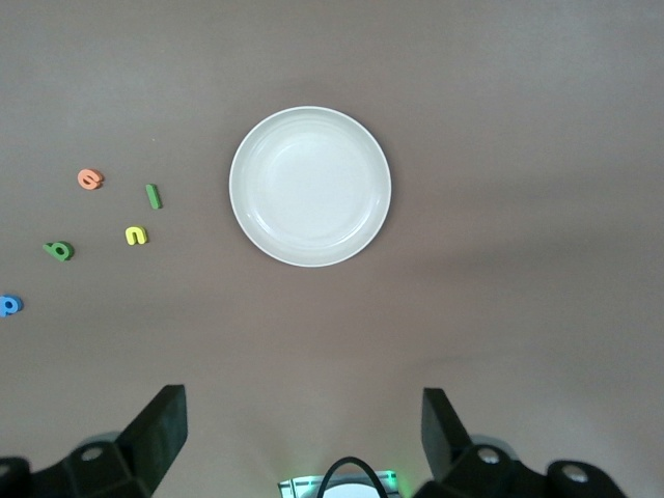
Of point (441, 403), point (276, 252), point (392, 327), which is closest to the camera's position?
point (441, 403)

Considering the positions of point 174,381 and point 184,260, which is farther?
point 174,381

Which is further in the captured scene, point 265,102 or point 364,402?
point 364,402

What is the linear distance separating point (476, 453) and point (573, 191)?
51.0cm

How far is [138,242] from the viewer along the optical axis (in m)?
0.540

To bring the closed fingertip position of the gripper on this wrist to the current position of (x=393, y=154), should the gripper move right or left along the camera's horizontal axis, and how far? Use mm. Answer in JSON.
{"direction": "right", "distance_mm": 85}

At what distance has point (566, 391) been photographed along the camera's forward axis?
61.3 centimetres

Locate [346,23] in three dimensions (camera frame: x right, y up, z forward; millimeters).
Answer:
(13, 261, 458)

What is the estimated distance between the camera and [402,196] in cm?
52.0

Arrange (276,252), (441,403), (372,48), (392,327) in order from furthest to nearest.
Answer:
(392,327) → (276,252) → (372,48) → (441,403)

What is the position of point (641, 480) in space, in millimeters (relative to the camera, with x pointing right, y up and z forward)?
(512, -384, 666)

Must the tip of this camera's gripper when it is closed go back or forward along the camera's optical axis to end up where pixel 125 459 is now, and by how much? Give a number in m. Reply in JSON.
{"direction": "back", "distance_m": 0.053}

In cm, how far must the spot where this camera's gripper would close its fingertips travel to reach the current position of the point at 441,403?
5.7

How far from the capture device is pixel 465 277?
554mm

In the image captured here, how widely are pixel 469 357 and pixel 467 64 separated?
0.400m

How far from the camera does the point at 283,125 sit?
482mm

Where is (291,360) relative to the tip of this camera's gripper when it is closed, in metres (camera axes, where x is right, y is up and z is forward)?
(-0.054, -0.104, 0.434)

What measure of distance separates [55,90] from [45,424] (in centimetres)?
51.5

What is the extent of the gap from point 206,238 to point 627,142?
1.810ft

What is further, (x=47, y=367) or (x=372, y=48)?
(x=47, y=367)

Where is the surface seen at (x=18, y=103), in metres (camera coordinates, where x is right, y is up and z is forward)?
(-0.387, 0.180, 0.487)

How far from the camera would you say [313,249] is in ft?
1.753

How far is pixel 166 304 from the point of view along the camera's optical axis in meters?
0.571

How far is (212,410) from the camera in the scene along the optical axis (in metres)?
0.628

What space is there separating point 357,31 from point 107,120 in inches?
12.71

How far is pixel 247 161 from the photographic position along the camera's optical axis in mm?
492

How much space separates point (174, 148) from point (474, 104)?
37.5 centimetres
